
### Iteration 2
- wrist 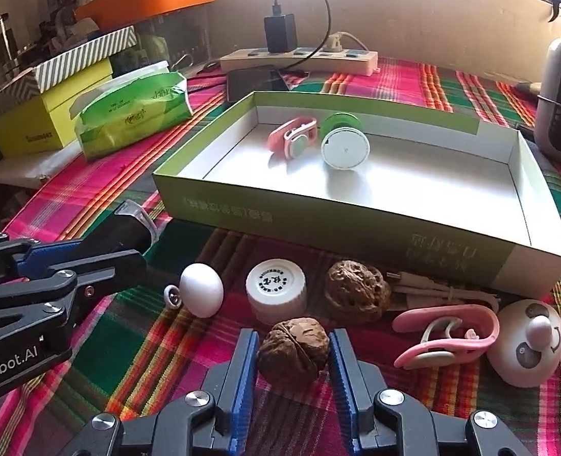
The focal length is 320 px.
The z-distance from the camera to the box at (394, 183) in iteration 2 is 20.7 cm.

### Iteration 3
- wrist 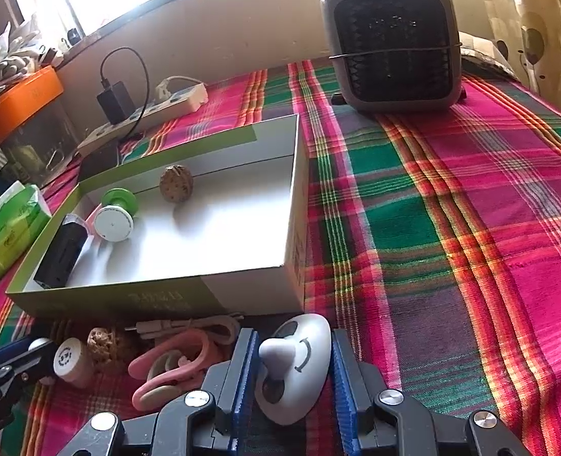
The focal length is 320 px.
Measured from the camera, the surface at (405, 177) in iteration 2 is 21.1 cm away.
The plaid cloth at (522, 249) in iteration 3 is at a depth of 13.2 cm.
